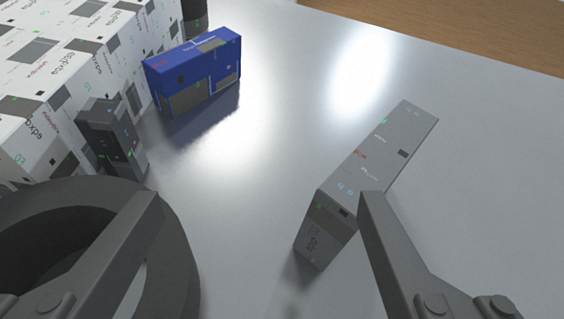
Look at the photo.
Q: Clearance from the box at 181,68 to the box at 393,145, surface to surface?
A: 150 mm
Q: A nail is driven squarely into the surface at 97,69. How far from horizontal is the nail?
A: 0 degrees
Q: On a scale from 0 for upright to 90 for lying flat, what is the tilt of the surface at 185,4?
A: 0 degrees
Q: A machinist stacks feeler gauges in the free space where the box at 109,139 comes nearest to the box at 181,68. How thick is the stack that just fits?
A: 50 mm
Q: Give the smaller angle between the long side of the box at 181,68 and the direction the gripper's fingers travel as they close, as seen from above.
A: 52 degrees
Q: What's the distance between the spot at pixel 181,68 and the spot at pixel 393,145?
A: 169 mm
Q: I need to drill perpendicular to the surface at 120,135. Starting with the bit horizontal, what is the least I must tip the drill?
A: 0 degrees
